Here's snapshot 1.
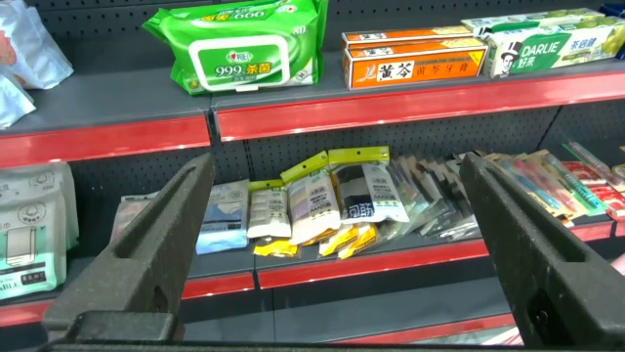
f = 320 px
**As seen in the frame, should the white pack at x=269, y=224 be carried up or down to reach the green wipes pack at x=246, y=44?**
up

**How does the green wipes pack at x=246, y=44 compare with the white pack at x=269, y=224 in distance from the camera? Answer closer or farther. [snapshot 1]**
closer

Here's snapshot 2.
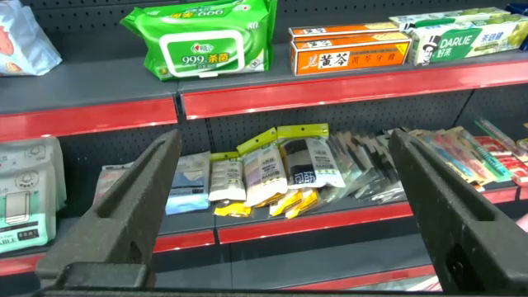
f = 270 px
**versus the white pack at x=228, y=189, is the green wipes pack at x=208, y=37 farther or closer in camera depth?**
closer

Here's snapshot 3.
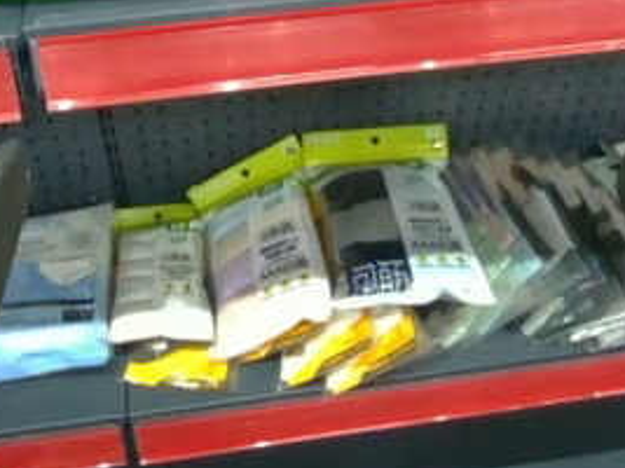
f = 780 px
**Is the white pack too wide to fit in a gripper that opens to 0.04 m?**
yes

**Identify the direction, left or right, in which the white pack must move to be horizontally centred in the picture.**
right

